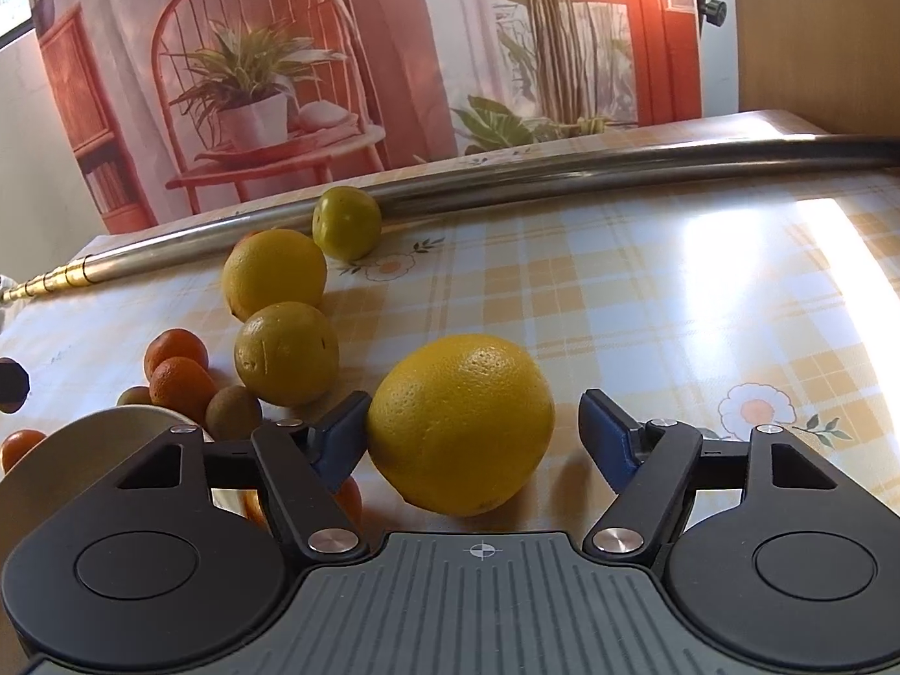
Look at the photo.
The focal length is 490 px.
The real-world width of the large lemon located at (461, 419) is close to 2 in.
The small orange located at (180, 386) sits 7 in from the camera.
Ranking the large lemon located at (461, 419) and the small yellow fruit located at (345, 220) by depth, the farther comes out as the small yellow fruit.
